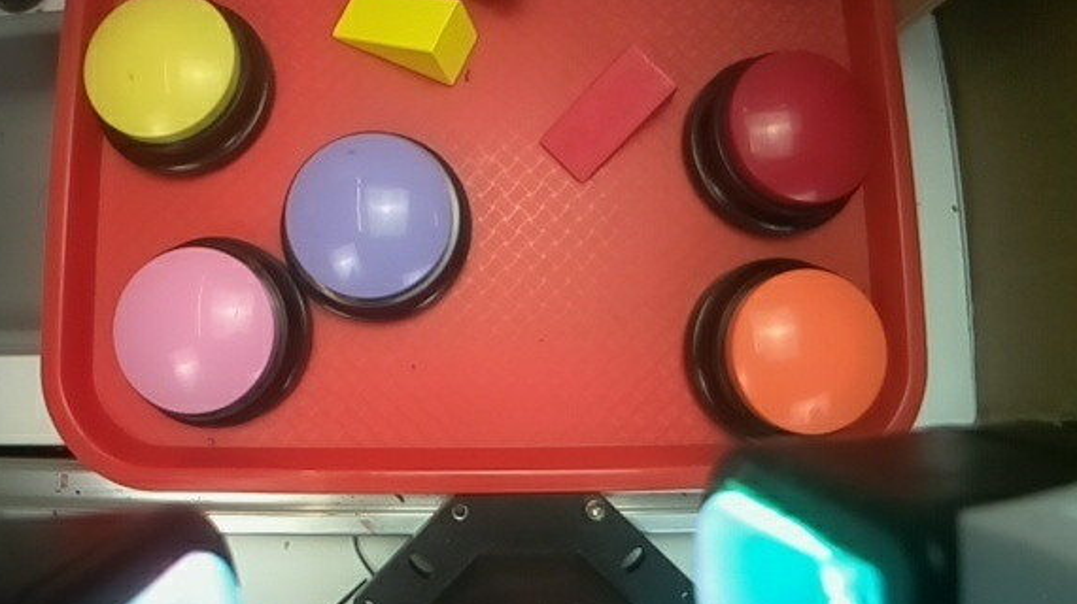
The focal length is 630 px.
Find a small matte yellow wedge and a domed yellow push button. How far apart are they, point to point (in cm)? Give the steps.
Small matte yellow wedge: pixel (407, 33), depth ≈ 28.1 cm
Domed yellow push button: pixel (165, 68), depth ≈ 26.1 cm
Offset in the image plane ≈ 10.5 cm
Depth offset = 28.1 - 26.1 = 2.0 cm
Straight-line distance = sqrt(offset in the image plane^2 + depth offset^2) = sqrt(10.5^2 + 2.0^2) = 10.7 cm
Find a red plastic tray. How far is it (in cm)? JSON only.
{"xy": [524, 425], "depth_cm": 28.8}
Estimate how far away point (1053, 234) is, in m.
0.255
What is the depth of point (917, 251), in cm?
28.2
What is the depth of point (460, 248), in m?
0.278
